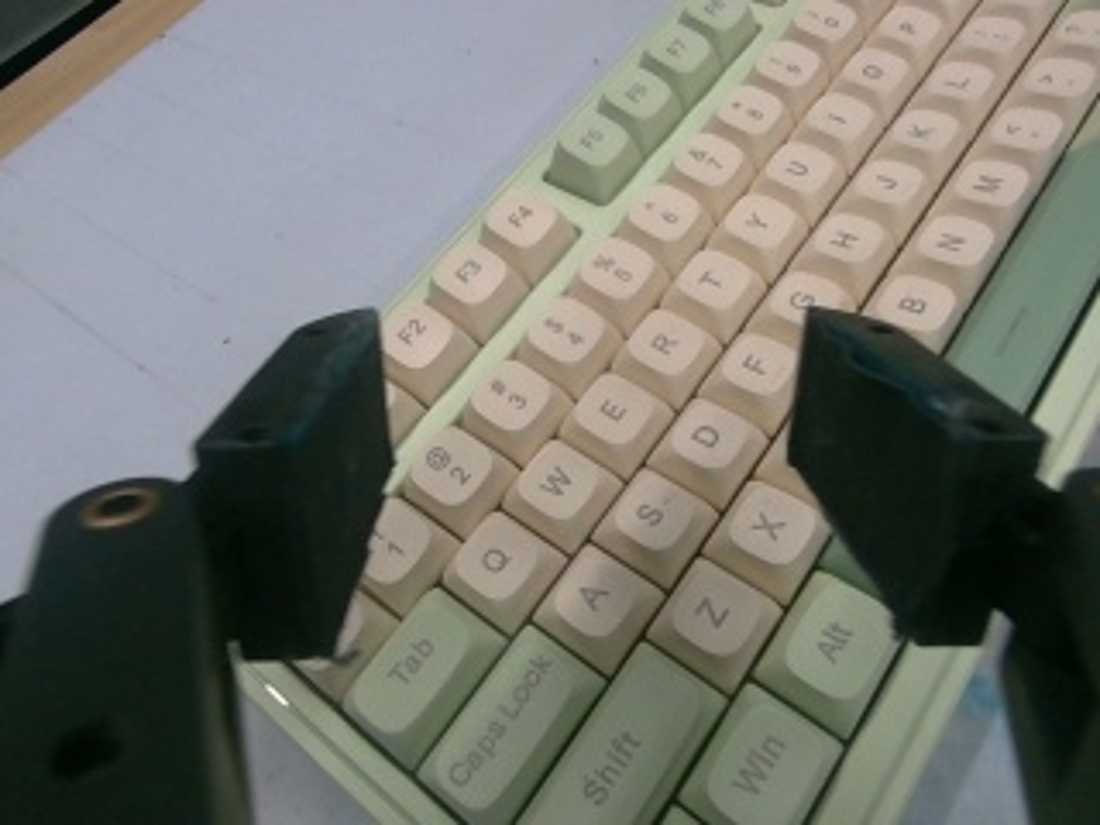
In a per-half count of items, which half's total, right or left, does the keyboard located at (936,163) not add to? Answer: left
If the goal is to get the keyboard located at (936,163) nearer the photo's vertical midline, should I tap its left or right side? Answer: right
